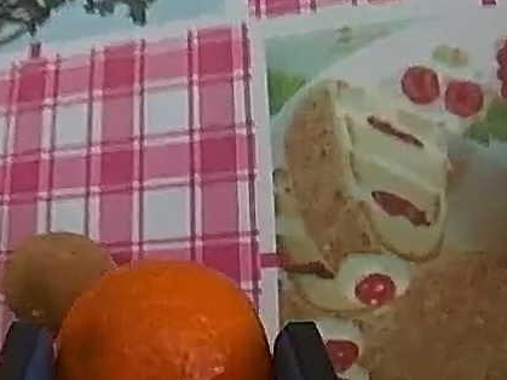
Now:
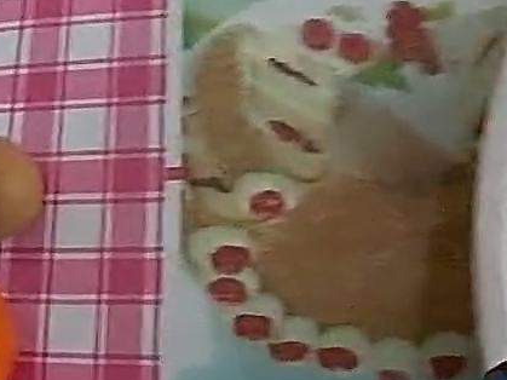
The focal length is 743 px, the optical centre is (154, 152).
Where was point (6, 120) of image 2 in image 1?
[81, 206]
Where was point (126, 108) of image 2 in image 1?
[212, 186]
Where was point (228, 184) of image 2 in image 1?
[330, 269]
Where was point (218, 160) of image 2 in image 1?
[318, 241]
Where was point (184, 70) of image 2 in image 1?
[273, 139]
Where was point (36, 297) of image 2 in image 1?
out of view
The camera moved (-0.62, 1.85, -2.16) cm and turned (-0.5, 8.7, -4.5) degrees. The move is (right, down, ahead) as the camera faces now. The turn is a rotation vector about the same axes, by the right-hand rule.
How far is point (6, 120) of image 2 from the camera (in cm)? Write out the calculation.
Match in image 1: (81, 206)
Lens distortion: small
Corrected for the turn = (81, 206) rotated by (0.5, -8.7, 4.5) degrees = (-39, 190)
Shift in y = 190 - 120 = 70 px
Pixels from centre = 190 - 152 = 38 px
Depth = (focal length · move down - pixels from centre · move ahead) / shift = (743 · 1.85 - 38 · (-2.16)) / 70 = (1374.55 - (-82.08)) / 70 = 1456.63 / 70 = 20.8 cm
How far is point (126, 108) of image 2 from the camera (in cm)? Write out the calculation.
Match in image 1: (212, 186)
Lens distortion: small
Corrected for the turn = (212, 186) rotated by (0.5, -8.7, 4.5) degrees = (96, 180)
Shift in y = 180 - 108 = 72 px
Pixels from centre = 180 - 152 = 28 px
Depth = (focal length · move down - pixels from centre · move ahead) / shift = (743 · 1.85 - 28 · (-2.16)) / 72 = (1374.55 - (-60.48)) / 72 = 1435.03 / 72 = 19.9 cm
